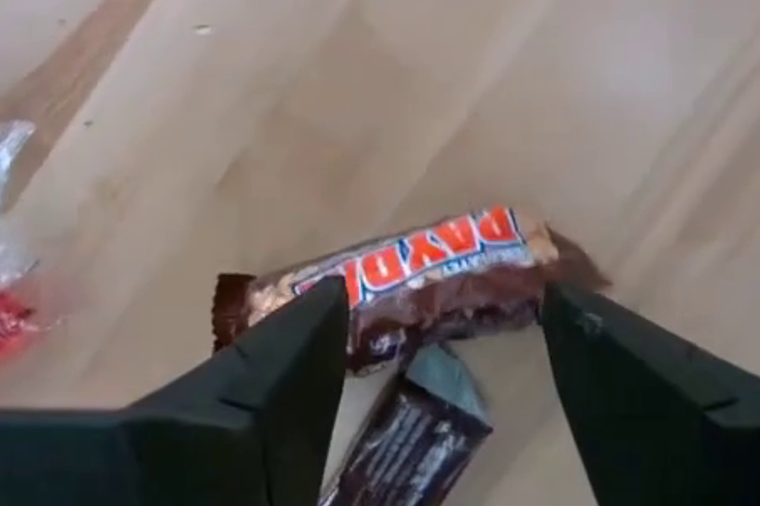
Operator: Distance from the end of the fingers to the darker wrapped candy seen at x=408, y=439, please.
Robot: Approx. 0.059 m.
Operator: What is the lateral distance, with direction, from the gripper tips to the PayDay bar seen at x=408, y=282?
Robot: 0.009 m to the left.
Operator: How far does the arm still need to advance before the fingertips are even with the PayDay bar seen at x=408, y=282?
Robot: Approx. 0.019 m.
